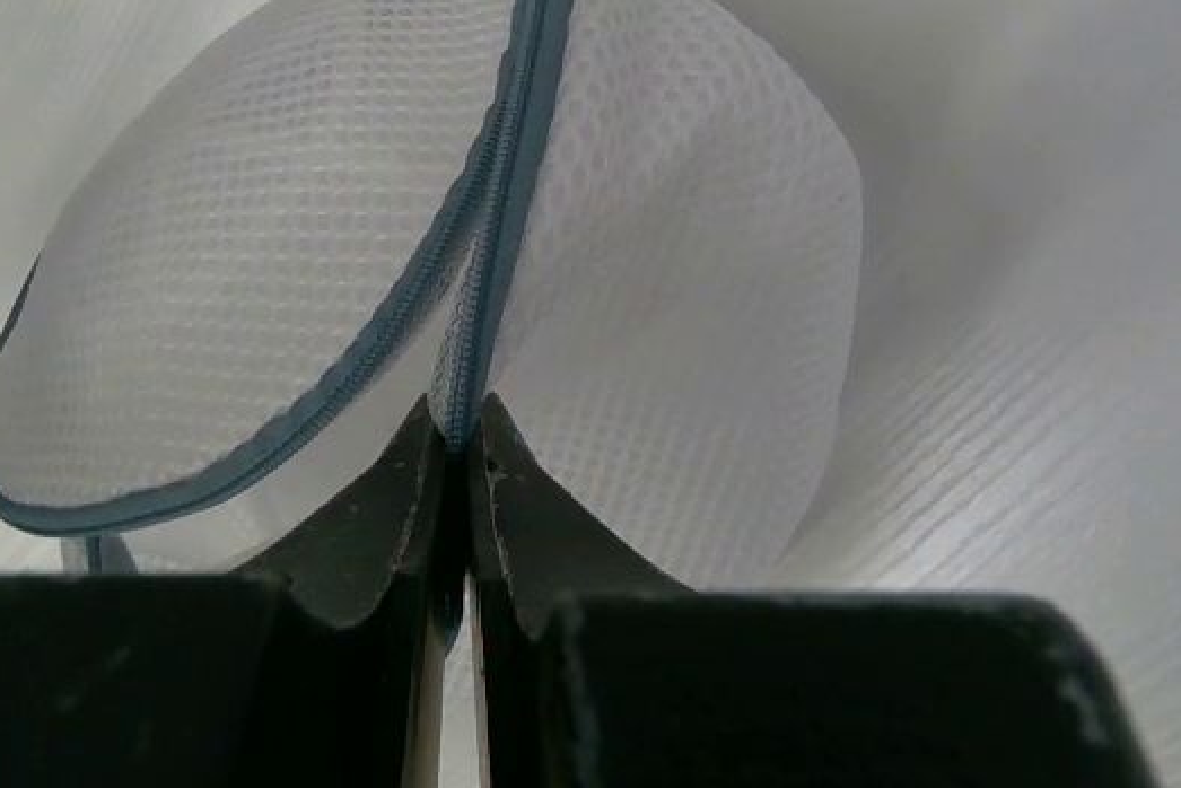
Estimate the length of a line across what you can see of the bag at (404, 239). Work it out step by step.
True size ≈ 17.1 cm
Opposite edges: (54, 228), (858, 254)
Size in the image = √((858 - 54)² + (254 - 228)²) = 804 px
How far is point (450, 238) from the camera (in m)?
0.14
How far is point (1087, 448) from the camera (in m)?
0.19
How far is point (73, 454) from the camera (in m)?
0.16
